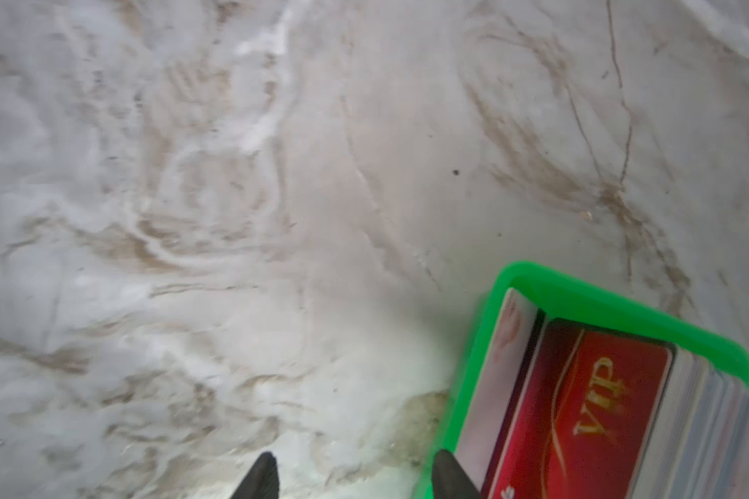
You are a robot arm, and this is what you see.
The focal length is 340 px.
Input: If the bright-green plastic tray seen at [617, 311] must end up exactly halfway across the photo, which way does it travel, right or left?
Output: left
Input: Suppose you trimmed away the left half of the picture. Would most of the red vip card seen at [590, 437] remain?
Output: yes
